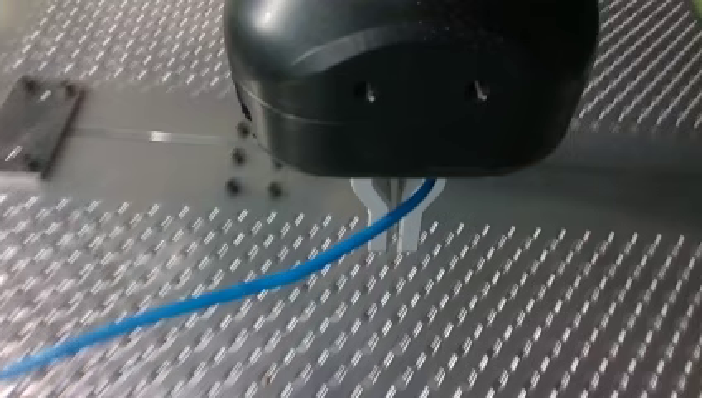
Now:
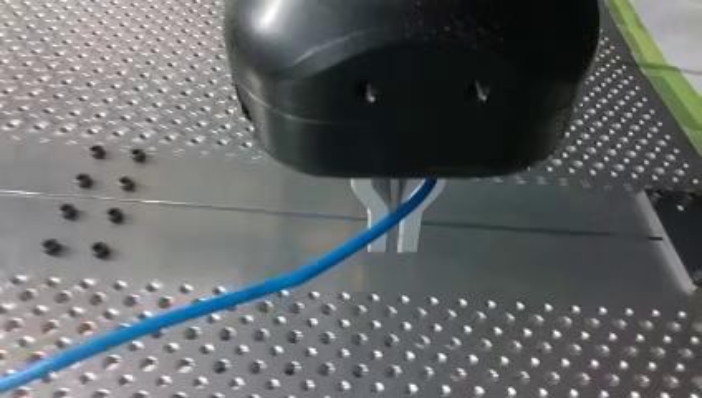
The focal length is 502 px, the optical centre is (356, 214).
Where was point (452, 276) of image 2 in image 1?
[573, 212]
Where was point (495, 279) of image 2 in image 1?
[610, 215]
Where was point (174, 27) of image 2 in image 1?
out of view
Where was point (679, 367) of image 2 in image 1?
out of view
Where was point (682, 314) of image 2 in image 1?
out of view
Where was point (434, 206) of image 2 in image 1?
hidden
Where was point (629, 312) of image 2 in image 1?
out of view
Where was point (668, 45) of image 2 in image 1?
out of view
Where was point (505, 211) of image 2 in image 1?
[609, 157]
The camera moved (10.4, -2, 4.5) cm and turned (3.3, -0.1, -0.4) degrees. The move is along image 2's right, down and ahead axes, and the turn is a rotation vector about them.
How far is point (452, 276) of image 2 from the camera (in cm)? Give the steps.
In image 1: (573, 212)
Lens distortion: small
With the camera's turn undone = (573, 212) rotated by (-3.3, 0.1, 0.4) degrees = (574, 242)
Disparity in x = 574 − 452 = 122 px
Pixels from centre = 574 − 356 = 218 px
Depth = (focal length × move right − pixels from centre × move ahead) ÷ disparity = (502 × 10.4 − 218 × 4.5) ÷ 122 = (5220.8 − 981) ÷ 122 = 4239.8 ÷ 122 = 34.8 cm
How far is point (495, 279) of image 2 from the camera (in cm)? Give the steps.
In image 1: (610, 215)
Lens distortion: small
With the camera's turn undone = (610, 215) rotated by (-3.3, 0.1, 0.4) degrees = (611, 246)
Disparity in x = 611 − 495 = 116 px
Pixels from centre = 611 − 356 = 255 px
Depth = (focal length × move right − pixels from centre × move ahead) ÷ disparity = (502 × 10.4 − 255 × 4.5) ÷ 116 = (5220.8 − 1147.5) ÷ 116 = 4073.3 ÷ 116 = 35.1 cm
